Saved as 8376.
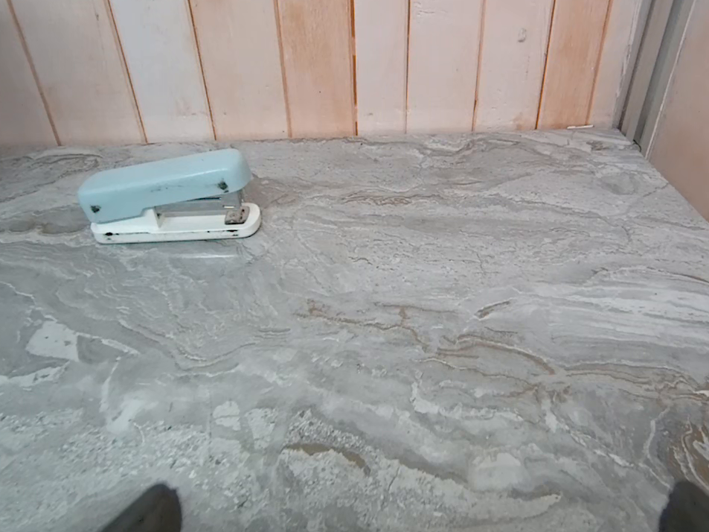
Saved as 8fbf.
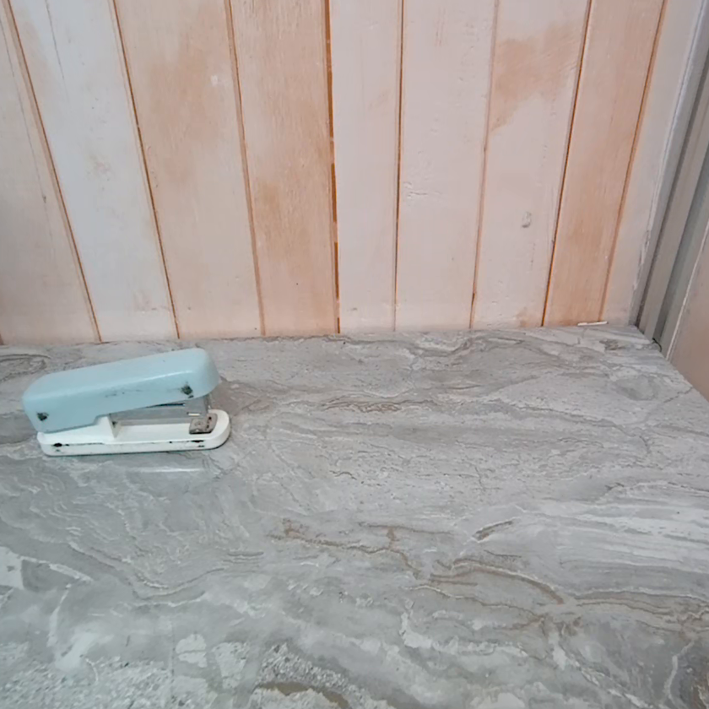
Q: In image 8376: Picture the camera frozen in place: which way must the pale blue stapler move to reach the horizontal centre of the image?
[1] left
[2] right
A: [2] right
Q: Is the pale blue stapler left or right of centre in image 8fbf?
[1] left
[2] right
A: [1] left
